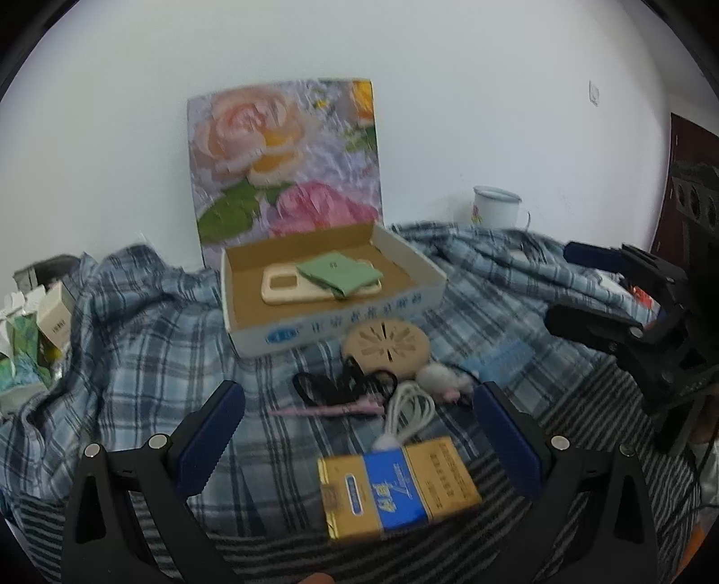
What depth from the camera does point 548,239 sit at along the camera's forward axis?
1.420ft

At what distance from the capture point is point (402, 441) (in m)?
0.17

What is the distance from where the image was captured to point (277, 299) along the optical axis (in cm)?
31.4

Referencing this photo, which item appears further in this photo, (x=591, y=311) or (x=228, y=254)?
(x=228, y=254)

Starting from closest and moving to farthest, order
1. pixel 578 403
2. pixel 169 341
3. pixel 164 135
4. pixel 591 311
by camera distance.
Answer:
pixel 591 311 → pixel 578 403 → pixel 169 341 → pixel 164 135

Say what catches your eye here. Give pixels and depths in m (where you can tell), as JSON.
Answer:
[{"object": "small white fluffy toy", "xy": [438, 376], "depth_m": 0.194}, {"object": "thin pink pen-like stick", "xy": [333, 410], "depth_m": 0.187}, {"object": "green soft rectangular case", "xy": [339, 275], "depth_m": 0.333}, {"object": "cream soft phone case", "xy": [288, 290], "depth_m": 0.336}, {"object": "coiled white cable", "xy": [407, 411]}, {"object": "rose-patterned panel", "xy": [283, 157], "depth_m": 0.359}]

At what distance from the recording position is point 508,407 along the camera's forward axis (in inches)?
3.35

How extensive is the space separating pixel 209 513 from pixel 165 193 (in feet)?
1.47

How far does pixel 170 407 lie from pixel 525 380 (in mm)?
336

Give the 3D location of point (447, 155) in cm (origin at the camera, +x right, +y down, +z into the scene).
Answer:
(18.7, -31.4, 50.4)

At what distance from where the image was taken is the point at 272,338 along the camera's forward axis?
0.24 meters

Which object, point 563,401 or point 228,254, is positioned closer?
point 563,401

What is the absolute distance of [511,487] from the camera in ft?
0.44

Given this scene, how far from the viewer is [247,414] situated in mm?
187

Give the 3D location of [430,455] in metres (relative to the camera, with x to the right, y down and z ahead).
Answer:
(0.043, 0.093, 0.146)

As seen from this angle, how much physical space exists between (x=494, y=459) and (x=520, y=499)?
0.04 metres

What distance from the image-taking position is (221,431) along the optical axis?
0.08 meters

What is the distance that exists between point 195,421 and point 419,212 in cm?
56.7
